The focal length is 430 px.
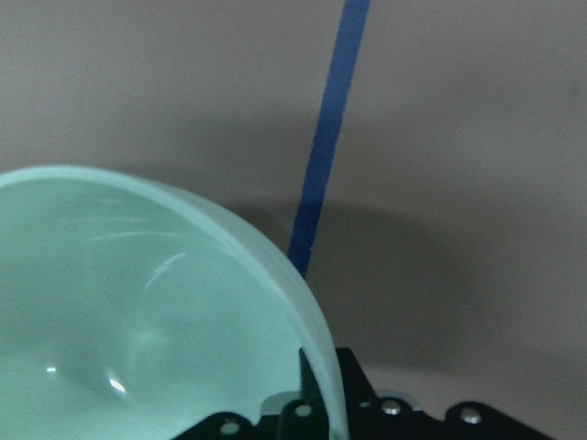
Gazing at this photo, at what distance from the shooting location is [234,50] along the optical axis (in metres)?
0.173

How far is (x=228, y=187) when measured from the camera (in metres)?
0.180

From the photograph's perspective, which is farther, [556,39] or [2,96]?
[2,96]

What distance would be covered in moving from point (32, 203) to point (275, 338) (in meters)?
0.102

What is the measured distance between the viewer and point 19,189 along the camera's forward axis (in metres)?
0.144

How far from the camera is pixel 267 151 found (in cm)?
17.7

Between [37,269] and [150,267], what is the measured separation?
0.042 meters

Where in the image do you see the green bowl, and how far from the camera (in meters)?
[138,321], 0.187 meters

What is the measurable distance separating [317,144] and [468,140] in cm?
6.0

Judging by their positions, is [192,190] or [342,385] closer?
[342,385]

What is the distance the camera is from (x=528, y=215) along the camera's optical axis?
6.71 inches

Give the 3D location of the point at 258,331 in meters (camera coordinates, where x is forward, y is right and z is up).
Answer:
(0.175, -0.016, -0.045)

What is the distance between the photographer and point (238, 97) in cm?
17.5

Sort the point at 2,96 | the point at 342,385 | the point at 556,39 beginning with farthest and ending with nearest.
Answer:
1. the point at 2,96
2. the point at 556,39
3. the point at 342,385

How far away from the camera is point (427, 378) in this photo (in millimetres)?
182

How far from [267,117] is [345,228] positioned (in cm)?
5.6

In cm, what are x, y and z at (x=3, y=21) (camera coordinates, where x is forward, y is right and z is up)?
(18.0, -12.5, 8.6)

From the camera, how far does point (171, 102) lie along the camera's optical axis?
0.585ft
